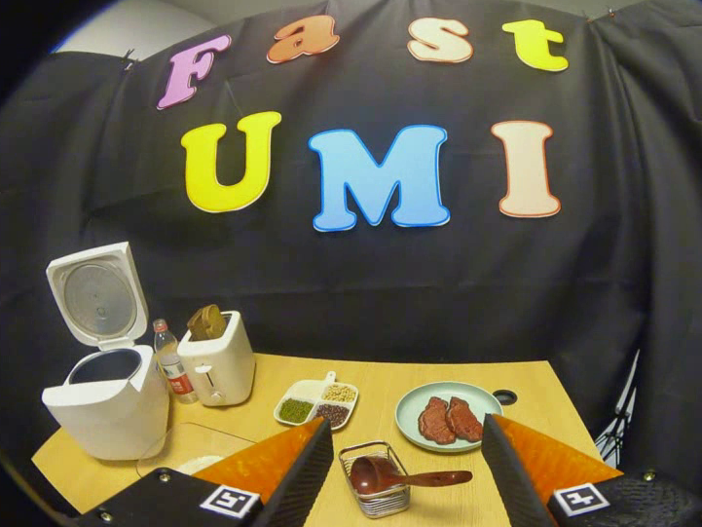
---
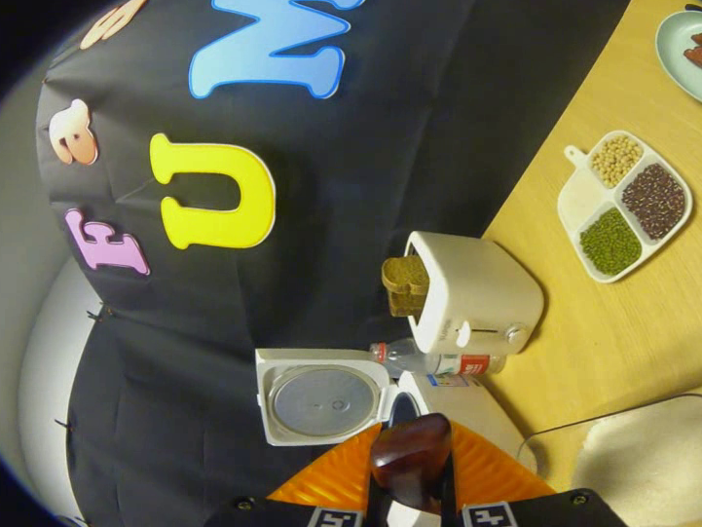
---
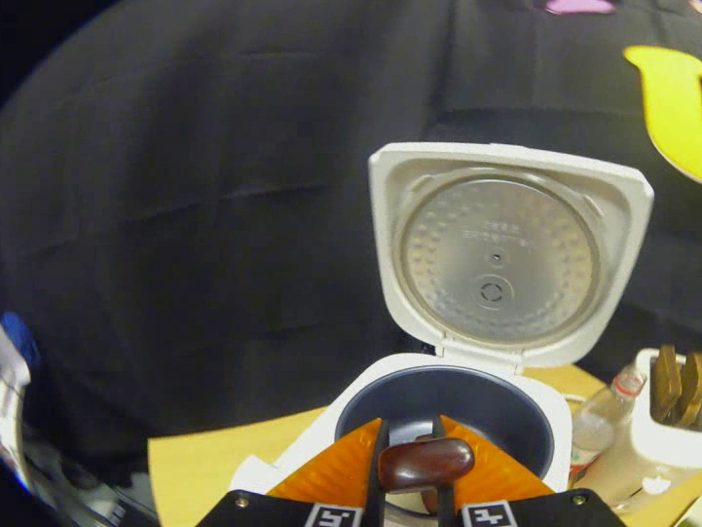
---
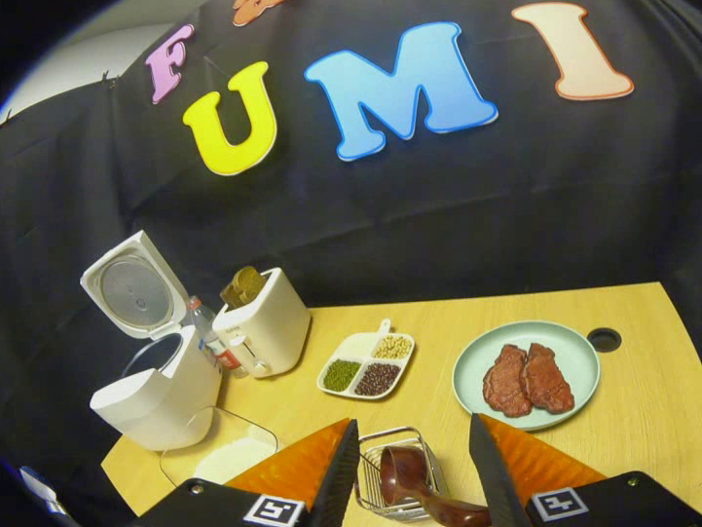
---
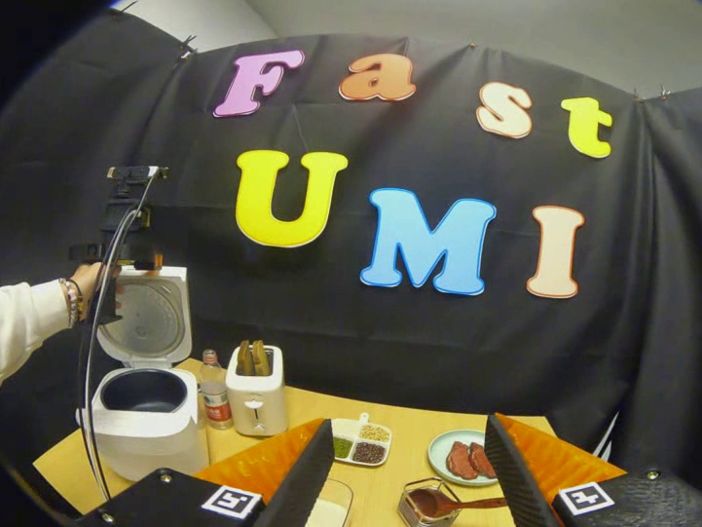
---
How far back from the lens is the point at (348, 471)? 492 mm.
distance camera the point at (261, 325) 891 mm.
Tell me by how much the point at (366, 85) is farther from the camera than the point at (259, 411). 233 mm.
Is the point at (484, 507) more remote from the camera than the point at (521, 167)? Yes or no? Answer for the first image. No.
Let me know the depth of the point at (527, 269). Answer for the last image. 764 mm.
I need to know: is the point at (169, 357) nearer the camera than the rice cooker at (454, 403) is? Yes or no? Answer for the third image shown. No.
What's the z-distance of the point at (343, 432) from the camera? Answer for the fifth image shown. 616 mm.
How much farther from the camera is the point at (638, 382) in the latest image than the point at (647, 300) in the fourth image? 217 mm.
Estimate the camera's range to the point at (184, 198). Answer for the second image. 617 mm.
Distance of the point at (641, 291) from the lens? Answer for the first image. 542 mm.
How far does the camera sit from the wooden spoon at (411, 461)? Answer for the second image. 73 mm.
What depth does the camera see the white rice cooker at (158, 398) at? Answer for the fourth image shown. 381 mm.
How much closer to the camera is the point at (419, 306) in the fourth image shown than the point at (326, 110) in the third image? 115 mm.
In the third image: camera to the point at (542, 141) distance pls 458 mm.
